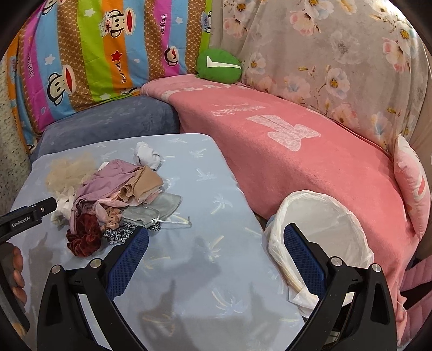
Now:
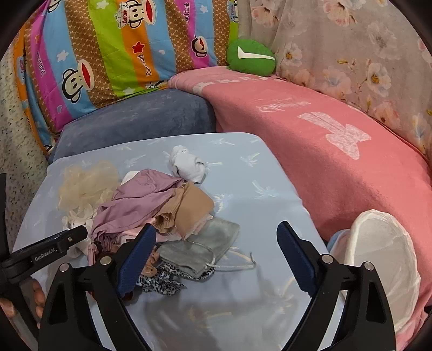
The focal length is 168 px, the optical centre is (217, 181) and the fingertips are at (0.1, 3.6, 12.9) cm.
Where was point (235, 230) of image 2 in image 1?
[178, 200]
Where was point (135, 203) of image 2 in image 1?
[107, 181]
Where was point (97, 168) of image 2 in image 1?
[80, 159]
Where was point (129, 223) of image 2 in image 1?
[102, 194]
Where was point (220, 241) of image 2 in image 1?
[166, 207]
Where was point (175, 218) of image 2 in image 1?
[134, 188]
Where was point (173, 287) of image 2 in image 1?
[129, 237]
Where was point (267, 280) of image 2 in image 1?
[199, 236]
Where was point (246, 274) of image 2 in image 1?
[184, 231]
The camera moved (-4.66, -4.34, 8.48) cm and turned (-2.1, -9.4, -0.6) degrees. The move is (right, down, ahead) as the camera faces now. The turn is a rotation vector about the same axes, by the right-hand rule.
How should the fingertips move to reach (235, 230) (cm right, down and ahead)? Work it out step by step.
Match in image 1: (178, 200)
Lens distortion: small
Without the rotation = (178, 200) rotated by (2.1, 9.4, 0.6) degrees = (206, 193)
Shift in y = 193 - 230 = -37 px
Pixels from centre = 193 - 181 = 12 px
Depth = (focal length × move down - pixels from centre × move ahead) / shift = (168 × (-4.34) - 12 × 8.48) / (-37) = (-729.12 - 101.76) / (-37) = -830.88 / (-37) = 22.5 cm
Right of the camera ≈ 2.6 cm
Down from the camera ≈ 6.8 cm
From the fingertips = (right, down, depth) - fingertips = (2.6, 6.8, 22.5) - (0.1, 3.6, 12.9) = (2.5, 3.2, 9.6) cm
Would the fingertips close on that exact spot? no
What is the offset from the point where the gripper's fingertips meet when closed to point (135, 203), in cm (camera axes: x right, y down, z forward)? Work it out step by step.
Match in image 1: (107, 181)
Lens distortion: too large to triangulate
Estimated depth ≈ 20.5 cm
Right of the camera ≈ -10.9 cm
Down from the camera ≈ 3.0 cm
From the fingertips = (right, down, depth) - fingertips = (-10.9, 3.0, 20.5) - (0.1, 3.6, 12.9) = (-11.0, -0.6, 7.6) cm
Would the fingertips close on that exact spot? no
